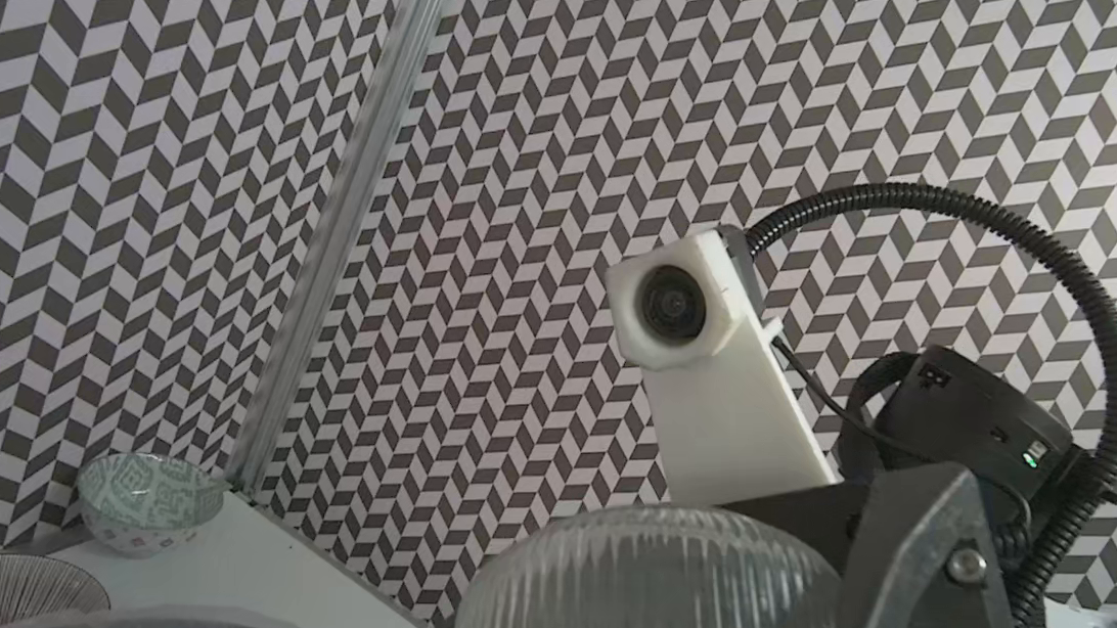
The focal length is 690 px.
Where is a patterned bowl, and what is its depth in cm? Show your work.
Position in the image: (152, 499)
Edges: (151, 455), (151, 555)
Span in the image = 555 - 455 = 100 px
Real span ≈ 9.2 cm
Distance from the camera = focal length · real span / span in the image = 690 · 9.2 / 100 = 63.5 cm
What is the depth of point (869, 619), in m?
0.120
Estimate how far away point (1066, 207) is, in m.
0.606
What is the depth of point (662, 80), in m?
0.684
